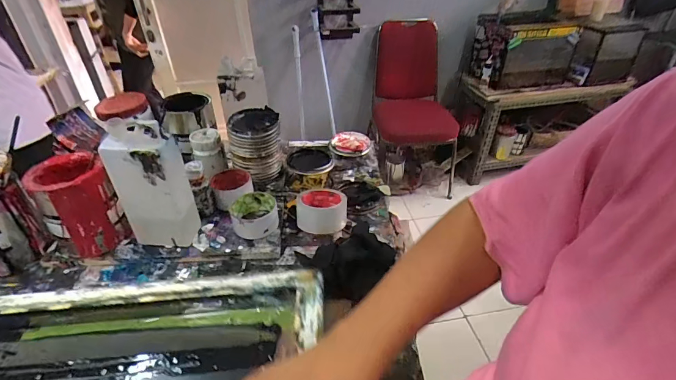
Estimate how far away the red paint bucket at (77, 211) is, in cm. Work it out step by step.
Endpoints: (53, 156), (102, 255)
Actual span ~ 18.4 cm
Span in the image = sqrt((102 - 53)**2 + (255 - 156)**2) = 110 px
Focal length ~ 370 px
Depth = focal length * actual span / span in the image = 370 * 18.4 / 110 = 61.9 cm
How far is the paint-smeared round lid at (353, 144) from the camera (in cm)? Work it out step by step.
Endpoints: (328, 144), (372, 144)
Actual span ~ 10.8 cm
Span in the image = 372 - 328 = 44 px
Depth = focal length * actual span / span in the image = 370 * 10.8 / 44 = 90.8 cm
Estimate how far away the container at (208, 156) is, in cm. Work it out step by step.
Endpoints: (199, 129), (210, 179)
Actual span ~ 10.7 cm
Span in the image = sqrt((210 - 199)**2 + (179 - 129)**2) = 51 px
Depth = focal length * actual span / span in the image = 370 * 10.7 / 51 = 77.6 cm
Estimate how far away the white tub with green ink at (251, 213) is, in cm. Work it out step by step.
Endpoints: (230, 215), (278, 215)
Actual span ~ 8.9 cm
Span in the image = 278 - 230 = 48 px
Depth = focal length * actual span / span in the image = 370 * 8.9 / 48 = 68.6 cm
